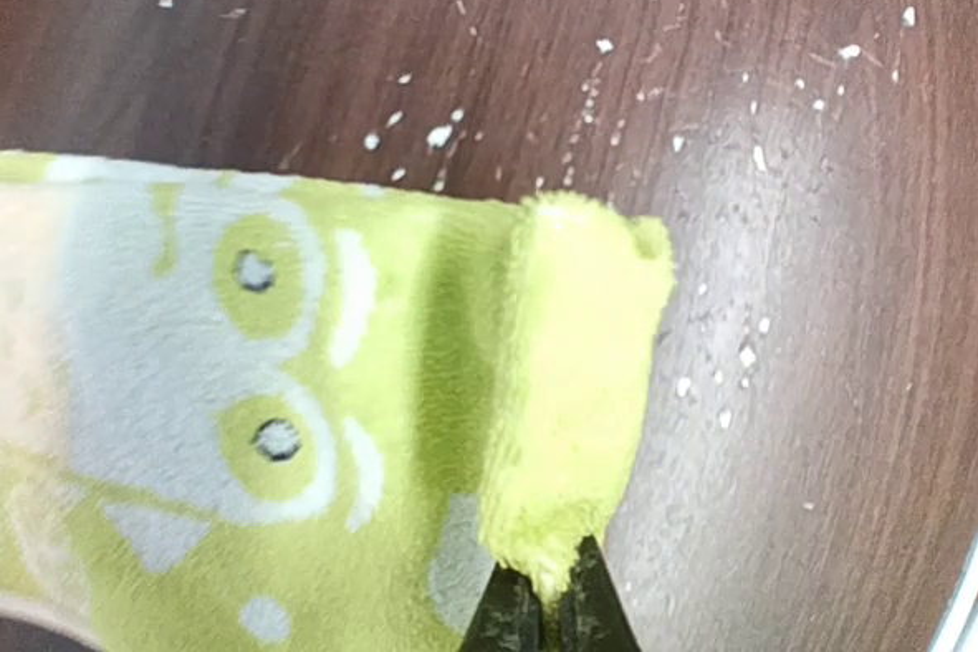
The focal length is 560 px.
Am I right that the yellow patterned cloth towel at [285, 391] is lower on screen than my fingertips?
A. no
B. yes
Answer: A
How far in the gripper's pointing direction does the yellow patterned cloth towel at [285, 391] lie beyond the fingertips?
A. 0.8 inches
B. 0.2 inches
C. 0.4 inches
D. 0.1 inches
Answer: A
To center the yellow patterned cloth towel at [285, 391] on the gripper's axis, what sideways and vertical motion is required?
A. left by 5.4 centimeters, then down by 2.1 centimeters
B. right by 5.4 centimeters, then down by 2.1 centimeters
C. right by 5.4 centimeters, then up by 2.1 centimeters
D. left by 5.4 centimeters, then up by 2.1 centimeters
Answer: D
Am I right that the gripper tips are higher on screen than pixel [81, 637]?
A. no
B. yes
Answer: B
